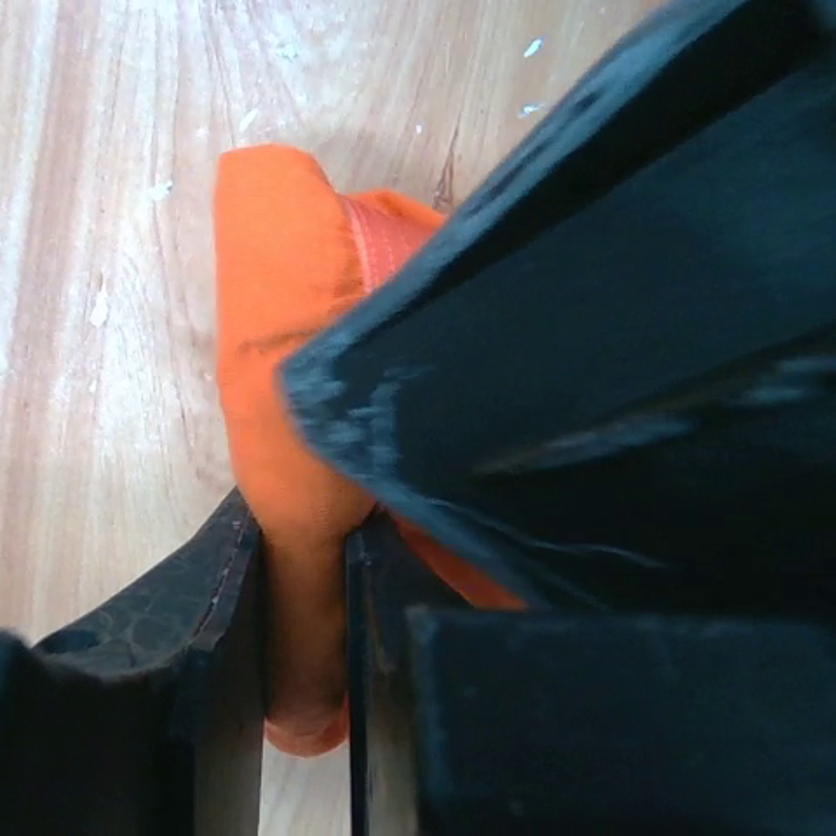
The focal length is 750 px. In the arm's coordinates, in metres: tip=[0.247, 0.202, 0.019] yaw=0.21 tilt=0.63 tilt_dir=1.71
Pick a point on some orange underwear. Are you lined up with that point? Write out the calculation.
Orange underwear: pixel (281, 316)
Spot straight below the gripper: (311, 504)
Error right in the image ≈ -0.003 m
Error up in the image ≈ 0.042 m
Image right, in the arm's axes = (cos(yaw), sin(yaw)) = (cos(0.21), sin(0.21)) = (0.978, 0.208)
Image up, in the arm's axes = (-sin(yaw), cos(yaw)) = (-0.208, 0.978)
Move = error right × image right + error up × image up = -0.003 × (0.978, 0.208) + 0.042 × (-0.208, 0.978) = (-0.012, 0.040) m
New position = tip + move = (0.247, 0.202) + (-0.012, 0.040) = (0.235, 0.242) m
Distance to move = √((-0.012)² + 0.040²) = 0.042 m
Lined up (within 0.02 m)? 0.042 ≥ 0.02, so no
